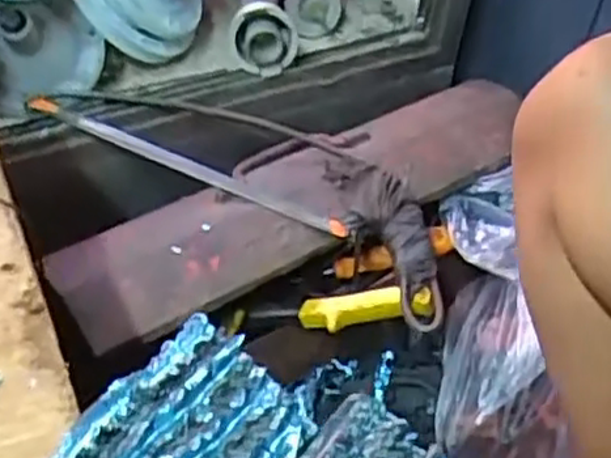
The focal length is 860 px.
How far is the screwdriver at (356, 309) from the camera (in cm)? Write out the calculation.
Opposite edges: (296, 318), (432, 298)
Real size across the line of sight ≈ 10.8 cm
Size in the image = √((432 − 296)² + (318 − 298)²) = 137 px
Distance from the camera = focal length × real size / size in the image = 860 × 10.8 / 137 = 67.8 cm
